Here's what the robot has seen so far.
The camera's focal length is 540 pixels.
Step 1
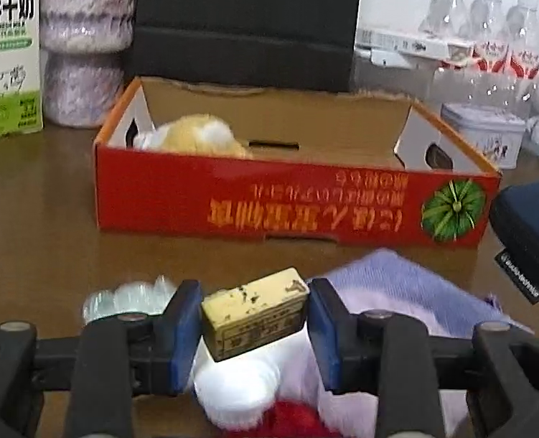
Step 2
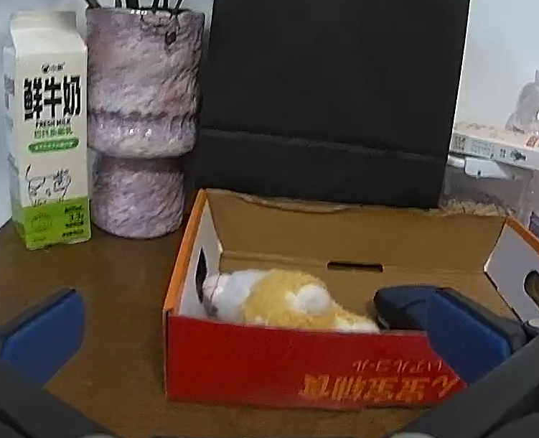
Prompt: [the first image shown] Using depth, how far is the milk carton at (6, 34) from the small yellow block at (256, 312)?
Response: 52.6 cm

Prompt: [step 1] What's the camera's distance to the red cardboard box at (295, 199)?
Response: 40.8 cm

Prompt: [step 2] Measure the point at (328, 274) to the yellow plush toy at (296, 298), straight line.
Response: 21.1 cm

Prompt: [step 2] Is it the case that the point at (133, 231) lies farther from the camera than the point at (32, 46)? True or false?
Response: True

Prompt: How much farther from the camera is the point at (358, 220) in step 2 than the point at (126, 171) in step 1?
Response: 15.1 cm

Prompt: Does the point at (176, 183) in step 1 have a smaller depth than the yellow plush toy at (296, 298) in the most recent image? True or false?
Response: False

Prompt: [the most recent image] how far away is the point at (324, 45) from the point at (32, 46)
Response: 28.0 cm

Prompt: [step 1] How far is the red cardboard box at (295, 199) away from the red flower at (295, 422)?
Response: 21.9 cm

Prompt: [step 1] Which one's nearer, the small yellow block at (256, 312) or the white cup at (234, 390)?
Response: The small yellow block

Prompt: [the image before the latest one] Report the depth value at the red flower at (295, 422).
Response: 21.4 cm

